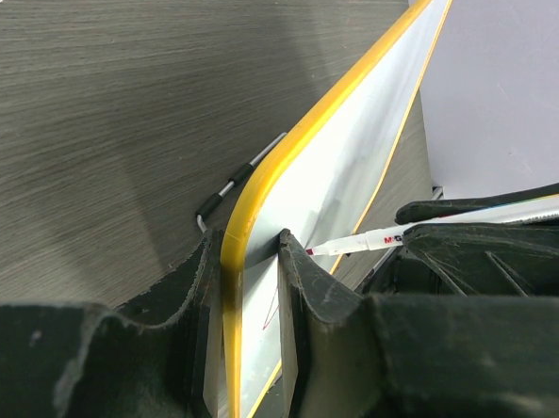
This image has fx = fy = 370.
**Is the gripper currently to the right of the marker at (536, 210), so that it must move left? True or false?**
False.

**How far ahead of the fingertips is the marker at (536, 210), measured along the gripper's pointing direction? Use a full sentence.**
Projected onto the approach axis, the distance from the fingertips to the marker at (536, 210) comes to 0.7 in.

